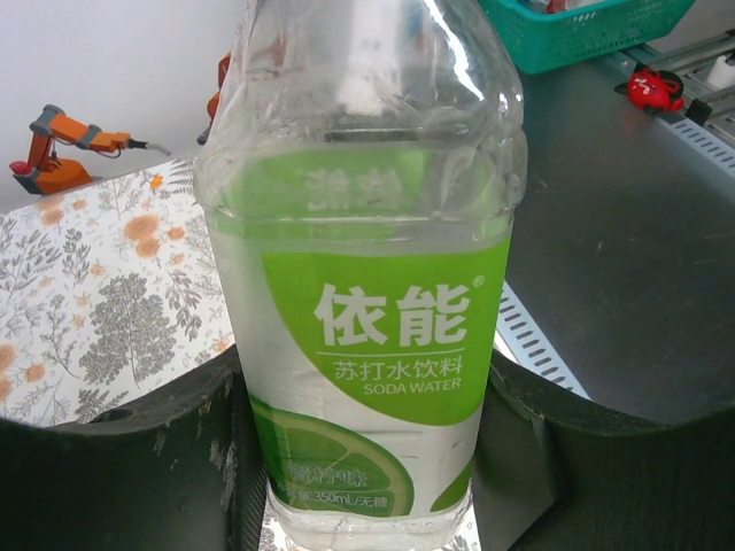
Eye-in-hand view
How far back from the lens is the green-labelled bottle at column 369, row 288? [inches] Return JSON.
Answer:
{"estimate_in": 2.9}
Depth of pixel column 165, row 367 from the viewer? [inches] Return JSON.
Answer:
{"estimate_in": 18.6}
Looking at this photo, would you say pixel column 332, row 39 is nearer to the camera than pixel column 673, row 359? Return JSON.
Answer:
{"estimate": true}
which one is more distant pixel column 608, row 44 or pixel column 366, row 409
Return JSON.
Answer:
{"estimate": "pixel column 608, row 44"}
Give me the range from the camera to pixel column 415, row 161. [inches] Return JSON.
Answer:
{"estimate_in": 2.6}
